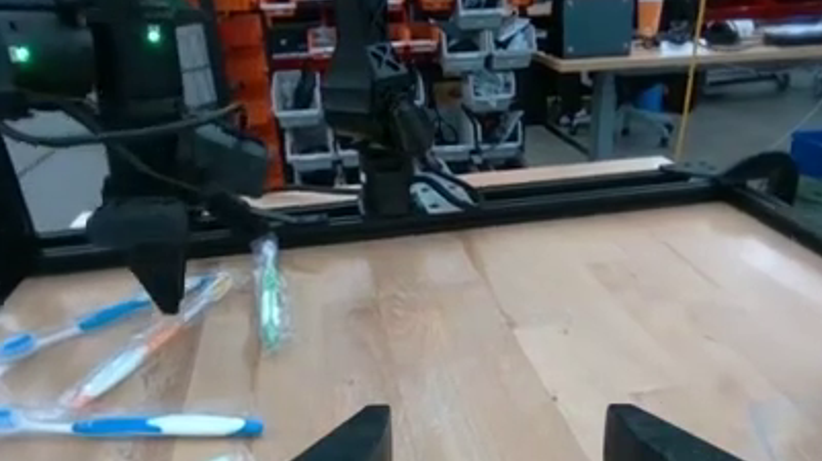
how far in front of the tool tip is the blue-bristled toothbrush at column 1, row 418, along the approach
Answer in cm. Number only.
27.3
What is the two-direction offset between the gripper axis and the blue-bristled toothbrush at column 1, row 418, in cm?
left: 28.7, down: 15.2
